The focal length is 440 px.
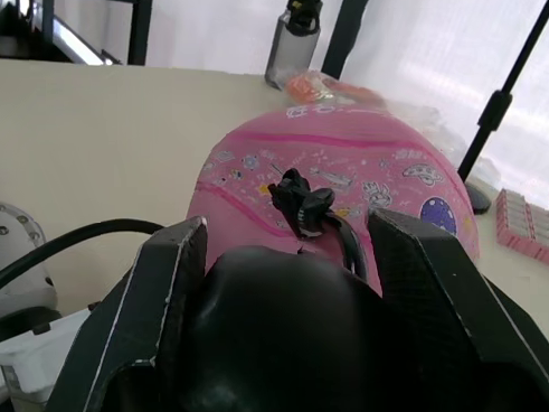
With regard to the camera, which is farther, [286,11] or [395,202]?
[286,11]

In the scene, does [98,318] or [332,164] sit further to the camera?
[332,164]

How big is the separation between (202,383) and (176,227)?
0.108 ft

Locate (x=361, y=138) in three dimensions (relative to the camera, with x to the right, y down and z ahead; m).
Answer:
(0.043, -0.034, 0.220)

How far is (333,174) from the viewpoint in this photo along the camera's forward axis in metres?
0.20

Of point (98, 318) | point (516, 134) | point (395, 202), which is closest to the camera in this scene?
point (98, 318)

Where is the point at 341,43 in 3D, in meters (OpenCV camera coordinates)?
(0.156, -0.379, 1.020)

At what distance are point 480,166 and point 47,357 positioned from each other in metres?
0.72

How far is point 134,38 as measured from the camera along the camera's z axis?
143.1 centimetres

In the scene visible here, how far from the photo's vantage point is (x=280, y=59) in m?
0.83

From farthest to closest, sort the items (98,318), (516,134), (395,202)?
(516,134), (395,202), (98,318)

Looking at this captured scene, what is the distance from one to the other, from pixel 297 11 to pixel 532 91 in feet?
1.40

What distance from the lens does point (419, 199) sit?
210 millimetres

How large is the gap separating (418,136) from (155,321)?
208 millimetres

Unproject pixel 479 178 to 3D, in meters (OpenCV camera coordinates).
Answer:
(0.321, -0.043, 0.703)

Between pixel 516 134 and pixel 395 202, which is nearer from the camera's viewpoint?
pixel 395 202

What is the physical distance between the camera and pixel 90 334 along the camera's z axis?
6.0cm

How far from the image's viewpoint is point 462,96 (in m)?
0.85

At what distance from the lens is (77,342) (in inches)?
2.34

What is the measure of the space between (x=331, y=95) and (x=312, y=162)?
512mm

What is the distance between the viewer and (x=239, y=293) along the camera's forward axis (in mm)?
73

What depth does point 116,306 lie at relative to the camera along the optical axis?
0.209 ft
